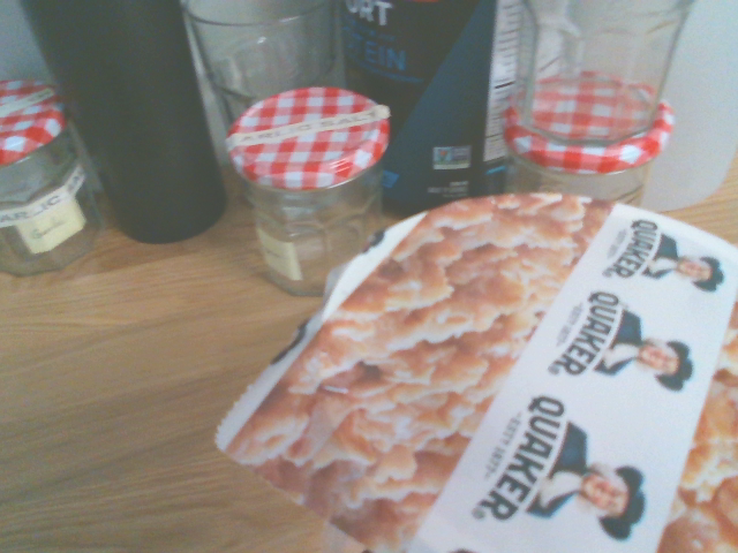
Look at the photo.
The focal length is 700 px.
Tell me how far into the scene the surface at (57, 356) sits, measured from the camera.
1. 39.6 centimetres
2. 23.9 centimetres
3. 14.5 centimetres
1
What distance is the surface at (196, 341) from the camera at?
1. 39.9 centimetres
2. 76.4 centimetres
1
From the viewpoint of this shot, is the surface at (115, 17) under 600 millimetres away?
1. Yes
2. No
1
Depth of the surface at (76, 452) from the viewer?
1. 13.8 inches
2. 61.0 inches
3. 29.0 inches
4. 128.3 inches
1
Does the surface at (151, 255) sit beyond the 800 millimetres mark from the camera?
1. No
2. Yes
1
